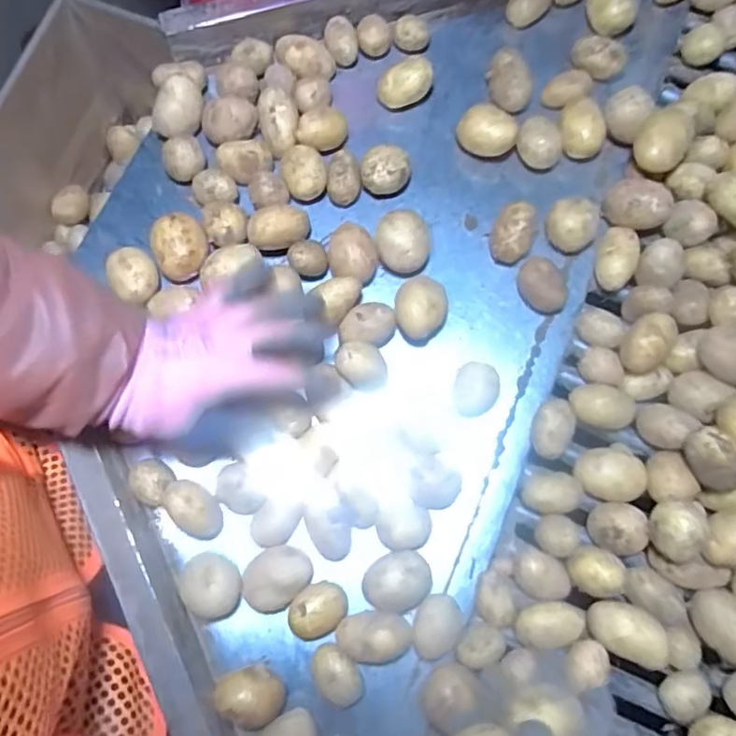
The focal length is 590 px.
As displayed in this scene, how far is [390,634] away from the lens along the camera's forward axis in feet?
1.409

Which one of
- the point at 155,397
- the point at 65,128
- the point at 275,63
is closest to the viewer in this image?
the point at 155,397

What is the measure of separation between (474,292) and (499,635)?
28.3cm

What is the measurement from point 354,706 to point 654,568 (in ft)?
0.832

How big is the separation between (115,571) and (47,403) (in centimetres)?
13.4

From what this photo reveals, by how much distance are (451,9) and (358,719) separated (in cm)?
65.0

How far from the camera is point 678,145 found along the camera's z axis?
49.6 cm

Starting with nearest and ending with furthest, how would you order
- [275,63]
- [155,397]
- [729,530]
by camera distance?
[155,397] → [729,530] → [275,63]

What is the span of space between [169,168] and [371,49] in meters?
0.226

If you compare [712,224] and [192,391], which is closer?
[192,391]

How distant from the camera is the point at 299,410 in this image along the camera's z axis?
0.470 m

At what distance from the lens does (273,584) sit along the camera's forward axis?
43.4cm

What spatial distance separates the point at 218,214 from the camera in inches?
19.71

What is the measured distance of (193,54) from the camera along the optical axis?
0.550 meters

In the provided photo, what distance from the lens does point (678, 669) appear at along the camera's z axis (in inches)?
17.60

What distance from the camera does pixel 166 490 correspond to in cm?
44.2

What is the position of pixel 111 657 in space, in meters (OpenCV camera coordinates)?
(-0.175, 0.197, 0.404)

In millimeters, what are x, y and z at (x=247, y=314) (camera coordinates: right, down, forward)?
(-88, -39, 431)

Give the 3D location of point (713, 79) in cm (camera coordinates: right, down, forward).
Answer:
(31.5, -26.3, 53.9)

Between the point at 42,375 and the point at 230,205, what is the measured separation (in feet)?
0.758

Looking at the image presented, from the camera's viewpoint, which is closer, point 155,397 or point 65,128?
point 155,397

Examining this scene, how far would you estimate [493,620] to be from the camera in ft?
1.460

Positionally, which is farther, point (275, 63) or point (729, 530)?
point (275, 63)
